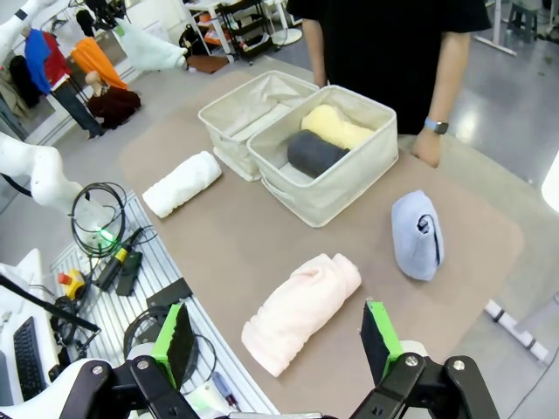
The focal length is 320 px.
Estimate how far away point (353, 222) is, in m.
0.659
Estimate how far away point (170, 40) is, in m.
3.756
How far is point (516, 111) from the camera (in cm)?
183.6
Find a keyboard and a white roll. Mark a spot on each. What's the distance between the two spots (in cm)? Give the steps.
Keyboard: pixel (28, 360), depth ≈ 71.6 cm
White roll: pixel (195, 174), depth ≈ 78.7 cm
Difference across the image ≈ 83.5 cm
Depth difference = 78.7 − 71.6 = 7.1 cm
Total distance = √(difference across the image² + depth difference²) = √(83.5² + 7.1²) = 83.8 cm
